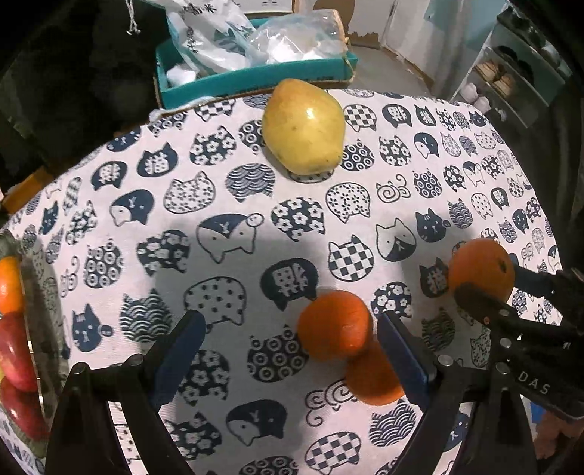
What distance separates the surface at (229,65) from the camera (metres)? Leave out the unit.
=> 0.300
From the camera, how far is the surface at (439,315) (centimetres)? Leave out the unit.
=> 15.8
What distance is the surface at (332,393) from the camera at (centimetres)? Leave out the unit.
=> 12.8
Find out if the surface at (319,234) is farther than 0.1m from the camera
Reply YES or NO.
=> YES
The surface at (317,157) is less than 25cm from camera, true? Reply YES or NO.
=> YES
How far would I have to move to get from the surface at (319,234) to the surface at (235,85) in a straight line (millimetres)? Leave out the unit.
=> 281
